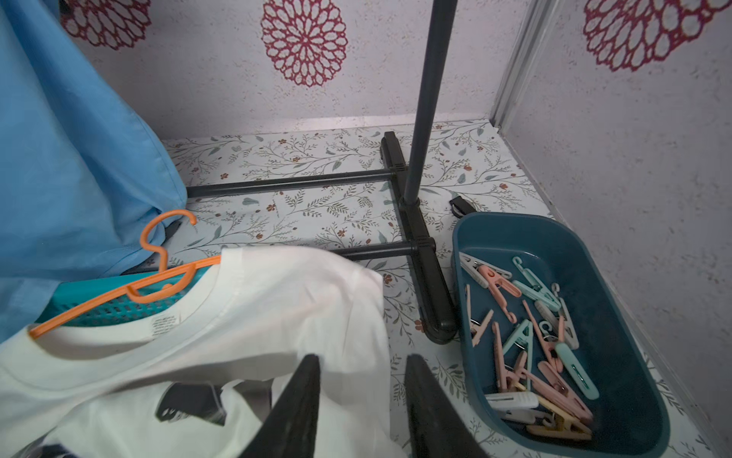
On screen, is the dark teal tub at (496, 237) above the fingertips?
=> Yes.
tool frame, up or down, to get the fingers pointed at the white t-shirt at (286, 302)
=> Move down.
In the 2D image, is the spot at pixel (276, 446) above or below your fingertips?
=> The spot at pixel (276, 446) appears below the fingertips in the 2D image.
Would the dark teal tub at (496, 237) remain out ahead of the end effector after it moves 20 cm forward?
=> Yes.
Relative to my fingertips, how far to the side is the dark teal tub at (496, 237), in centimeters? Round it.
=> Probably 20 cm right.
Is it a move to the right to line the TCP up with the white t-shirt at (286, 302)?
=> No.
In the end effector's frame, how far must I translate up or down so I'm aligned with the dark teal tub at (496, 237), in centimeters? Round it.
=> The gripper should go 10 cm down.
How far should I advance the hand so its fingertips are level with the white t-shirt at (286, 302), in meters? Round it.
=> Around 0.12 m to go.
